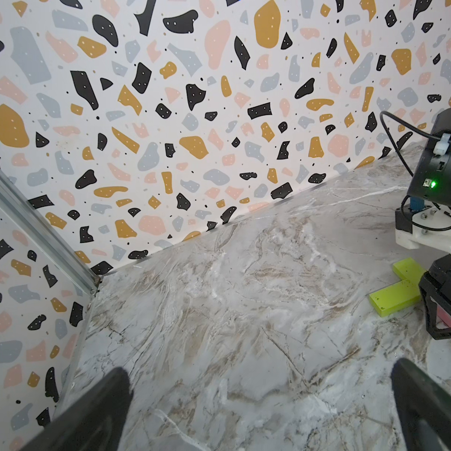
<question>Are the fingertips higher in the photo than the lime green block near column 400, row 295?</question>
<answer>No.</answer>
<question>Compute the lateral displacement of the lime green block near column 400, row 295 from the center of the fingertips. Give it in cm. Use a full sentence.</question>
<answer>The lateral shift required before the jaws line up with the lime green block near column 400, row 295 is 20.0 cm right.</answer>
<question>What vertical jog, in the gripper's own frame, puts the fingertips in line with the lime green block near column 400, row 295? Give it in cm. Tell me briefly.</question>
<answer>It's 13.3 cm down.</answer>
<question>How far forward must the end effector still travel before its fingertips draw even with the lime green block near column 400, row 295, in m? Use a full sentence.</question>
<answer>Ignoring sideways offset, the lime green block near column 400, row 295 is ahead of the fingertips along the approach axis by 0.206 m.</answer>
